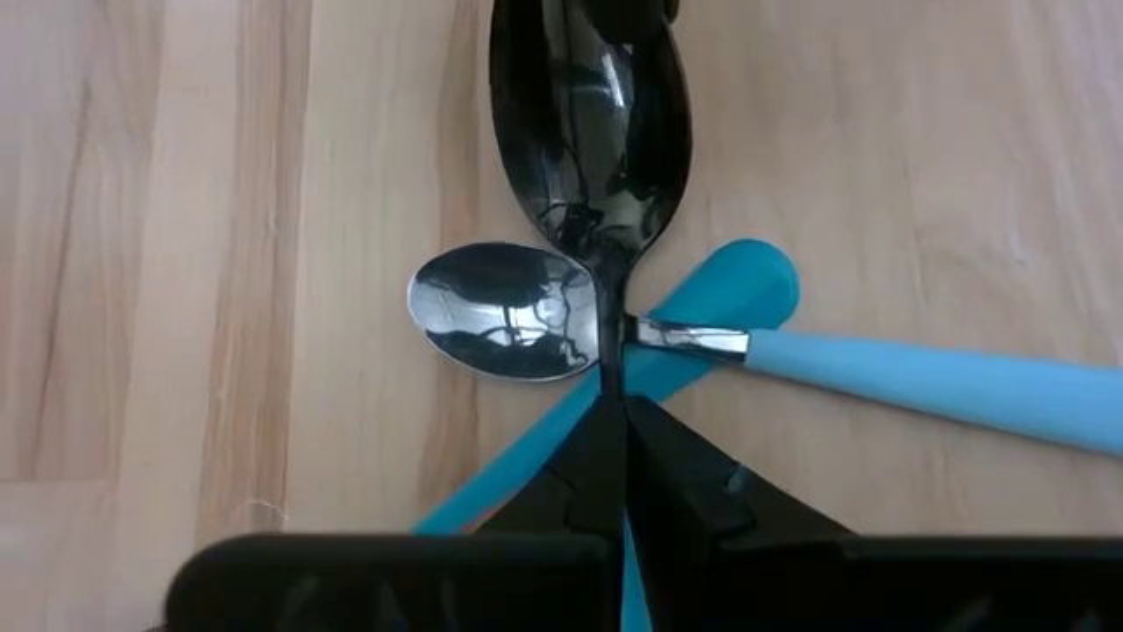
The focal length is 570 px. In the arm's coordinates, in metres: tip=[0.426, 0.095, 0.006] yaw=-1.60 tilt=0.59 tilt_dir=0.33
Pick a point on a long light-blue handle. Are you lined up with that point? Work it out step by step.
Long light-blue handle: at (1046, 401)
Going straight down, the gripper lands at: (627, 417)
Offset right in the image ≈ 0.077 m
Offset up in the image ≈ 0.003 m
Image right, in the arm's axes = (cos(yaw), sin(yaw)) = (cos(-1.60), sin(-1.60)) = (-0.029, -1.000)
Image up, in the arm's axes = (-sin(yaw), cos(yaw)) = (1.000, -0.029)
Move = offset right × image right + offset up × image up = 0.077 × (-0.029, -1.000) + 0.003 × (1.000, -0.029) = (0.001, -0.077) m
Target = tip + move = (0.426, 0.095) + (0.001, -0.077) = (0.427, 0.018) m
Distance to move = √(0.001² + (-0.077)²) = 0.077 m
Lined up (within 0.02 m)? 0.077 ≥ 0.02, so no
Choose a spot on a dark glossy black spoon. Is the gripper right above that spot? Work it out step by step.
Dark glossy black spoon: at (590, 107)
Going straight down, the gripper lands at: (627, 417)
Offset right in the image ≈ -0.004 m
Offset up in the image ≈ 0.060 m
Image right, in the arm's axes = (cos(yaw), sin(yaw)) = (cos(-1.60), sin(-1.60)) = (-0.029, -1.000)
Image up, in the arm's axes = (-sin(yaw), cos(yaw)) = (1.000, -0.029)
Move = offset right × image right + offset up × image up = -0.004 × (-0.029, -1.000) + 0.060 × (1.000, -0.029) = (0.060, 0.002) m
Target = tip + move = (0.426, 0.095) + (0.060, 0.002) = (0.486, 0.097) m
Distance to move = √(0.060² + 0.002²) = 0.060 m
Lined up (within 0.02 m)? 0.060 ≥ 0.02, so no
